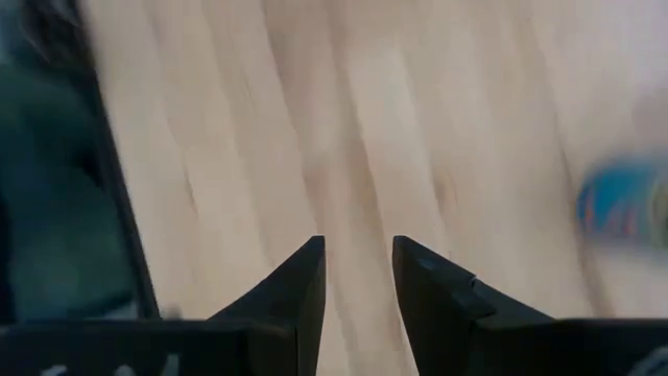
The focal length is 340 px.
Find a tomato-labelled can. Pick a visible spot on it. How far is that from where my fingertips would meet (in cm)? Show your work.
Where the fingertips would meet: pixel (363, 248), depth: about 10.9 cm
Tomato-labelled can: pixel (622, 198), depth: about 20.2 cm
Ahead = object depth - fingertip depth = 20.2 - 10.9 = 9.3 cm
Right of the fingertips: about 16.5 cm
Down from the fingertips: about -1.4 cm
Total distance = sqrt(ahead^2 + right^2 + down^2) = sqrt(9.3^2 + 16.5^2 + (-1.4)^2) = 19.0 cm
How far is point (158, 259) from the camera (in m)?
0.277
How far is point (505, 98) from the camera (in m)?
0.231
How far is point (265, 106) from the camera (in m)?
0.255
